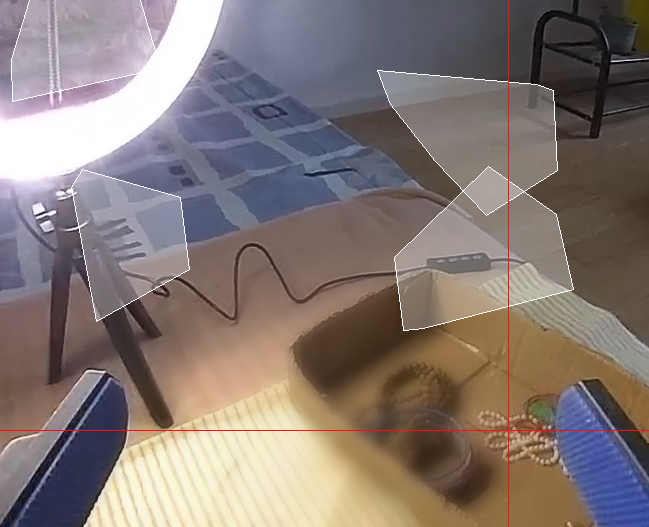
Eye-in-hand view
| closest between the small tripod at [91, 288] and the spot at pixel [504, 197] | the small tripod at [91, 288] |
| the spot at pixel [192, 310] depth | 23 in |
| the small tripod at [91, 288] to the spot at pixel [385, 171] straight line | 22 in |
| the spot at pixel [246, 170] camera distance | 35 in |
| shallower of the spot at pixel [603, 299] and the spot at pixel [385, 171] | the spot at pixel [385, 171] |
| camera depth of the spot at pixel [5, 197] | 33 in |
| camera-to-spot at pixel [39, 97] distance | 14 in |
